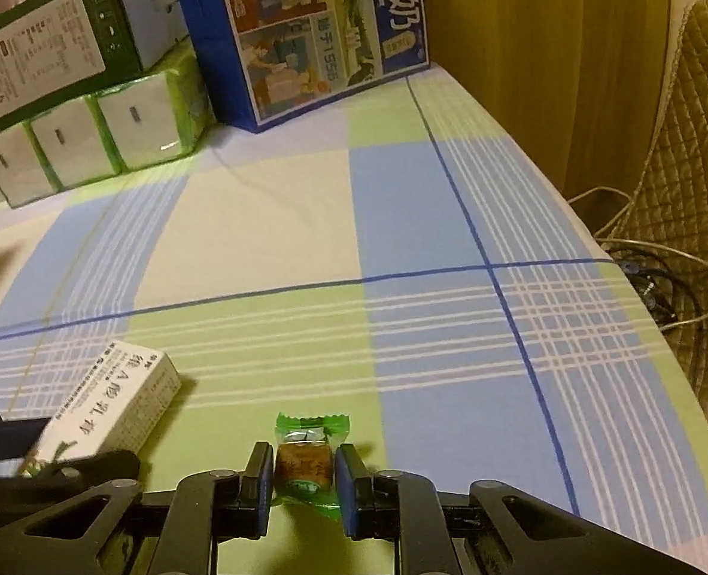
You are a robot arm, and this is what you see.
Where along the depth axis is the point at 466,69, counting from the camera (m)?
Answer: 0.611
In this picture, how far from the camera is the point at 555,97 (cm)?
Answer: 65.0
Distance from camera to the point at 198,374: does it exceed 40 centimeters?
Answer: Nope
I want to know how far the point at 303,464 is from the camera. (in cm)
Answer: 13.2
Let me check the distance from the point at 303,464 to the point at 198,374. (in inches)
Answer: 4.4
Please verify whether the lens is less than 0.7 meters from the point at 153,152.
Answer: Yep
